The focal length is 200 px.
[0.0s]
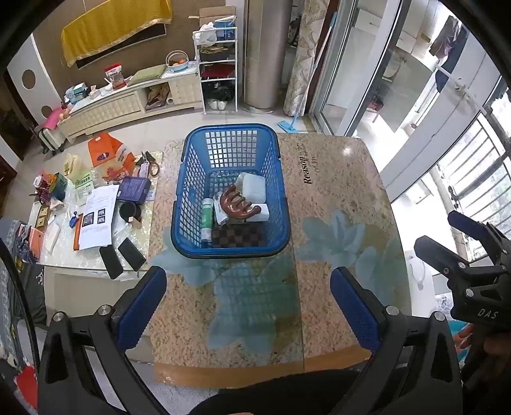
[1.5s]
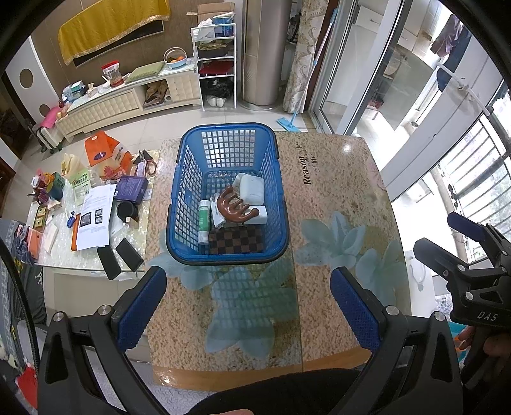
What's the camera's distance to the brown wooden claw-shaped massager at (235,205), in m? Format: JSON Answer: {"result_m": 0.377}
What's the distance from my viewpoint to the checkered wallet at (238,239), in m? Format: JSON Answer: {"result_m": 0.374}
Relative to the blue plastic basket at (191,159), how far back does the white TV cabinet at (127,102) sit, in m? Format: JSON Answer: {"result_m": 0.951}
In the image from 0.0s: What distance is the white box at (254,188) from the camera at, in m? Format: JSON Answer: {"result_m": 0.404}
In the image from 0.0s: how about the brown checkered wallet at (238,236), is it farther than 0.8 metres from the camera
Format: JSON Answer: {"result": false}
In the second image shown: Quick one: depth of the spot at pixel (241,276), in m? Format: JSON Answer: {"result_m": 0.373}
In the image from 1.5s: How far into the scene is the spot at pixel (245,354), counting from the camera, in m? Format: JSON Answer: {"result_m": 0.309}
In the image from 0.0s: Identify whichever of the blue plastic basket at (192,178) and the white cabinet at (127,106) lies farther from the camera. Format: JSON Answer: {"result": "white cabinet"}
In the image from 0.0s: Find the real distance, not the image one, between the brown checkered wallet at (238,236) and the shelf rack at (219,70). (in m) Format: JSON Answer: {"result_m": 1.572}
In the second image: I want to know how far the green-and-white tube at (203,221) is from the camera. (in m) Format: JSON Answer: {"result_m": 0.386}
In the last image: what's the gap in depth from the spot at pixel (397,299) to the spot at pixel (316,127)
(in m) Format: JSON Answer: {"result_m": 1.202}
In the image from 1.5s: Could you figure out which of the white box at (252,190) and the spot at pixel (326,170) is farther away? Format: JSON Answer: {"result": "spot at pixel (326,170)"}
